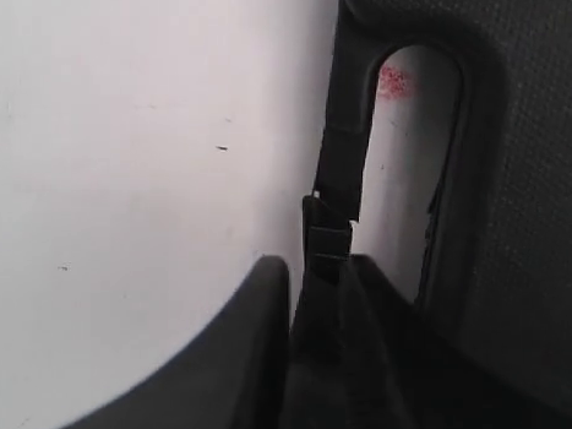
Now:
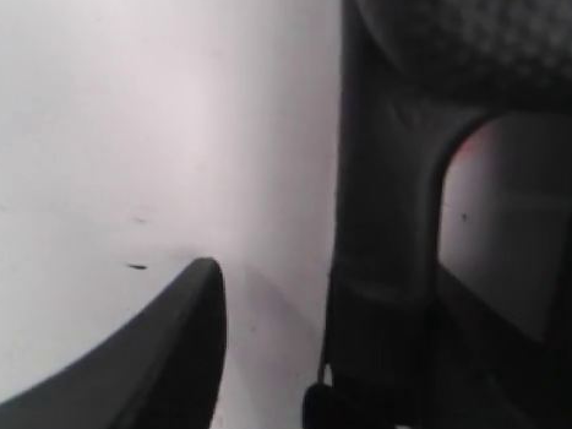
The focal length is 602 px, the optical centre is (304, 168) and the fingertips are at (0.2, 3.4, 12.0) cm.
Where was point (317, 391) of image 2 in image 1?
[310, 198]
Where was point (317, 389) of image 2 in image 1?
[310, 198]
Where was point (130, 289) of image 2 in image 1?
[216, 163]
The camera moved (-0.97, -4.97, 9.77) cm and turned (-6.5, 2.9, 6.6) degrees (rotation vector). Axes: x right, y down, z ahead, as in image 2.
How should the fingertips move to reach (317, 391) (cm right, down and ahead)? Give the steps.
Same point in image 1: (310, 198)
Lens distortion: small
Without the rotation = (310, 198) rotated by (6.5, -2.9, -6.6) degrees = (279, 131)
Parallax in y = 131 - 391 = -260 px
Pixels from centre = 131 - 168 = -37 px
Depth = (focal length × move down - pixels from centre × move ahead) / parallax = (602 × (-4.97) - (-37) × 9.77) / (-260) = (-2991.94 - (-361.49)) / (-260) = -2630.45 / (-260) = 10.1 cm
Right of the camera = (x - centre x) × depth / focal length = (317 - 304) × 10.1 / 602 = 0.2 cm
Down from the camera = (y - centre y) × depth / focal length = (391 - 168) × 10.1 / 602 = 3.7 cm
From the fingertips = (right, down, depth) - fingertips = (0.2, 3.7, 10.1) - (0.2, 3.4, 12.0) = (0.0, 0.3, -1.9) cm
Between the fingers? yes
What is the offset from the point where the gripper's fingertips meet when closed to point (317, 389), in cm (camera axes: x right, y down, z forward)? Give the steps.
Same point in image 1: (310, 198)
Lens distortion: small
Without the rotation = (310, 198) rotated by (6.5, -2.9, -6.6) degrees = (279, 131)
Parallax in y = 131 - 389 = -258 px
Pixels from centre = 131 - 168 = -37 px
Depth = (focal length × move down - pixels from centre × move ahead) / parallax = (602 × (-4.97) - (-37) × 9.77) / (-258) = (-2991.94 - (-361.49)) / (-258) = -2630.45 / (-258) = 10.2 cm
Right of the camera = (x - centre x) × depth / focal length = (317 - 304) × 10.2 / 602 = 0.2 cm
Down from the camera = (y - centre y) × depth / focal length = (389 - 168) × 10.2 / 602 = 3.7 cm
From the fingertips = (right, down, depth) - fingertips = (0.2, 3.7, 10.2) - (0.2, 3.4, 12.0) = (0.0, 0.3, -1.8) cm
Between the fingers? yes
